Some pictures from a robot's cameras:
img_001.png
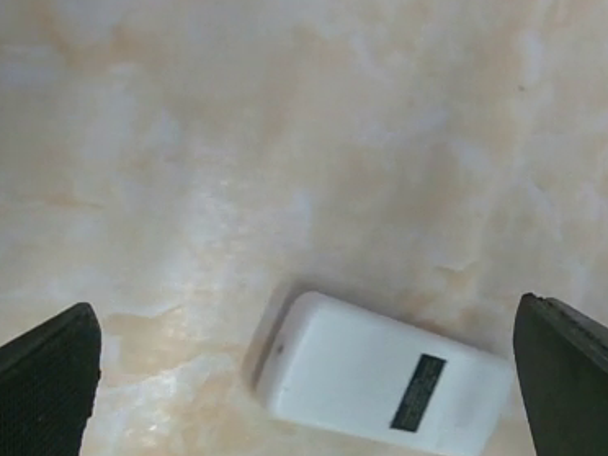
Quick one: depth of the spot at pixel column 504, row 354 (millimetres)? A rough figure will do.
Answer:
The camera sees the spot at pixel column 504, row 354 at a depth of 366 mm.
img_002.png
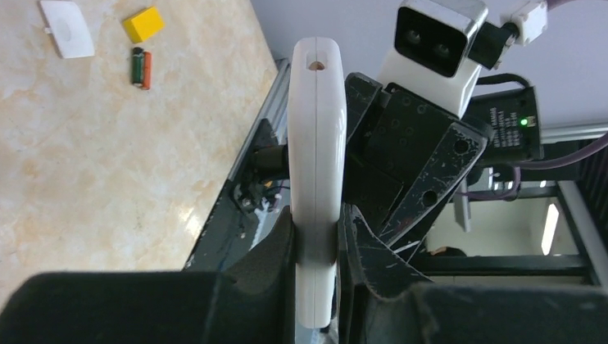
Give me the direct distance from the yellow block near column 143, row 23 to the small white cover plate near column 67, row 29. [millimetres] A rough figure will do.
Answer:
A string stretched from the yellow block near column 143, row 23 to the small white cover plate near column 67, row 29 would measure 90 mm.
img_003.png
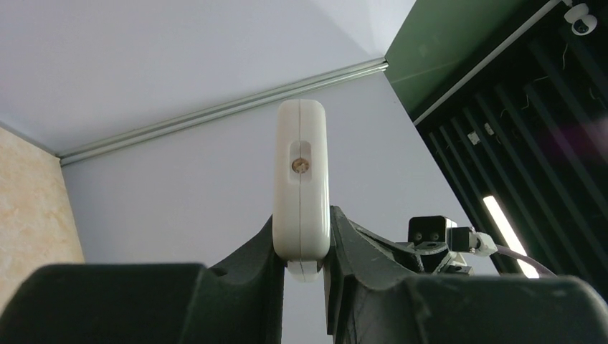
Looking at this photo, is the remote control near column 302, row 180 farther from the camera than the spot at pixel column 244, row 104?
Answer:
no
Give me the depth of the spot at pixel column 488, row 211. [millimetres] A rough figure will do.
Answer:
Measured from the camera, the spot at pixel column 488, row 211 is 2281 mm away.
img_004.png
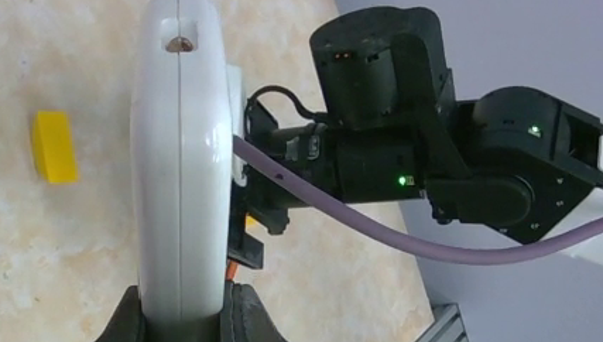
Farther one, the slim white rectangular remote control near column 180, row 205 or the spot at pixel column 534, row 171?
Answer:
Given the slim white rectangular remote control near column 180, row 205 and the spot at pixel column 534, row 171, the farther one from the lens is the spot at pixel column 534, row 171.
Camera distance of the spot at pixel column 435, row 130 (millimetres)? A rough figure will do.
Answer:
Looking through the camera, the spot at pixel column 435, row 130 is about 362 mm away.
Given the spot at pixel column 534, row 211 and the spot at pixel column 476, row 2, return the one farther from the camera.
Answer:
Out of the spot at pixel column 534, row 211 and the spot at pixel column 476, row 2, the one further from the camera is the spot at pixel column 476, row 2.
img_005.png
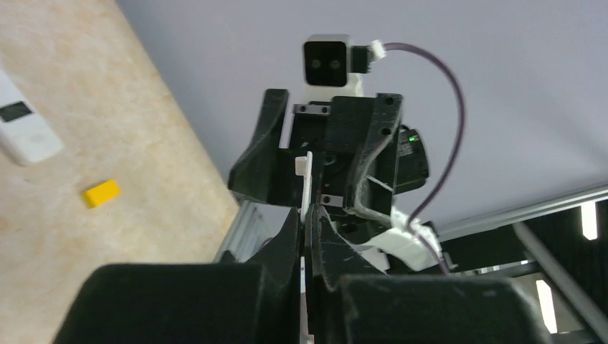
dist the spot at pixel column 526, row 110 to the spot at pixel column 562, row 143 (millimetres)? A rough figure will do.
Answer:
The spot at pixel column 526, row 110 and the spot at pixel column 562, row 143 are 134 mm apart.
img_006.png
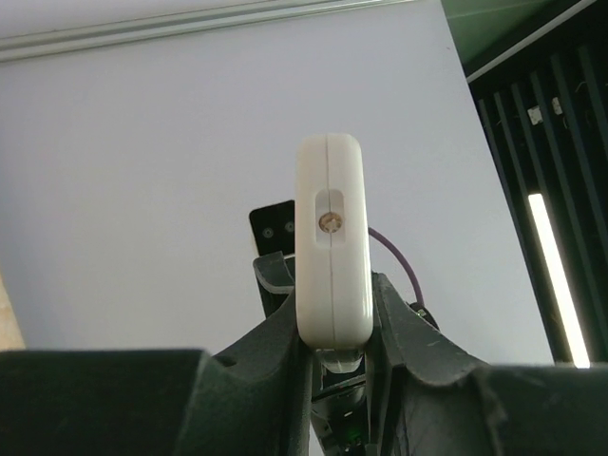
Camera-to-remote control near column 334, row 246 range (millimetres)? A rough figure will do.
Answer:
The depth of the remote control near column 334, row 246 is 90 mm.
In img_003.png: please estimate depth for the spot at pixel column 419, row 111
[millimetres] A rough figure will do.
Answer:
From where the picture was taken, the spot at pixel column 419, row 111 is about 2360 mm away.
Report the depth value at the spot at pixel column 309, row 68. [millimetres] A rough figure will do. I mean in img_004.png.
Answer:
The spot at pixel column 309, row 68 lies at roughly 756 mm from the camera.
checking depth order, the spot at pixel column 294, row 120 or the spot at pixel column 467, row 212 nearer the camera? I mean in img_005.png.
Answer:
Of the spot at pixel column 294, row 120 and the spot at pixel column 467, row 212, nearest the camera position is the spot at pixel column 294, row 120.
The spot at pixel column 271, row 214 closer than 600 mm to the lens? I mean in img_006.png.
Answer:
yes
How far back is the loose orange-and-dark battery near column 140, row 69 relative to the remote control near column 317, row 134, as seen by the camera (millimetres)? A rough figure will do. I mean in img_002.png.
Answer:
The extra depth of the loose orange-and-dark battery near column 140, row 69 over the remote control near column 317, row 134 is 299 mm.
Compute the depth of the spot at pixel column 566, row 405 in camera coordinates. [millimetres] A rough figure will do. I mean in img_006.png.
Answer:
The distance from the camera to the spot at pixel column 566, row 405 is 32 mm.
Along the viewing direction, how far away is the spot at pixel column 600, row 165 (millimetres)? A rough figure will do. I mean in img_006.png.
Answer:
Seen from the camera, the spot at pixel column 600, row 165 lies at a depth of 1825 mm.
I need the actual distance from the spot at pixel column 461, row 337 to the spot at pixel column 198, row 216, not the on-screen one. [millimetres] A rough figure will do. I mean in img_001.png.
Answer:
As the crow flies, the spot at pixel column 461, row 337 to the spot at pixel column 198, row 216 is 154 mm.
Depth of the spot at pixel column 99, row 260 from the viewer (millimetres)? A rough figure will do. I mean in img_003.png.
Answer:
The estimated depth of the spot at pixel column 99, row 260 from the camera is 712 mm.
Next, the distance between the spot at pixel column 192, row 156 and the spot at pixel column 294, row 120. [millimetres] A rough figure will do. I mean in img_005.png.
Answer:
A string stretched from the spot at pixel column 192, row 156 to the spot at pixel column 294, row 120 would measure 466 mm.
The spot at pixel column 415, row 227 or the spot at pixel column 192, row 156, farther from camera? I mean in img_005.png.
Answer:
Of the two, the spot at pixel column 415, row 227 and the spot at pixel column 192, row 156, the farther is the spot at pixel column 192, row 156.
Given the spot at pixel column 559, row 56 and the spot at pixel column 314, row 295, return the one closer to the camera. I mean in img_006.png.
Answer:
Comparing the spot at pixel column 559, row 56 and the spot at pixel column 314, row 295, the smaller distance from the camera belongs to the spot at pixel column 314, row 295.
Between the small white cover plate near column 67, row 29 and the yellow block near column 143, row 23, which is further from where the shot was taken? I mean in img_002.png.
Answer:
In terms of distance to the camera, between the yellow block near column 143, row 23 and the small white cover plate near column 67, row 29 the larger belongs to the yellow block.
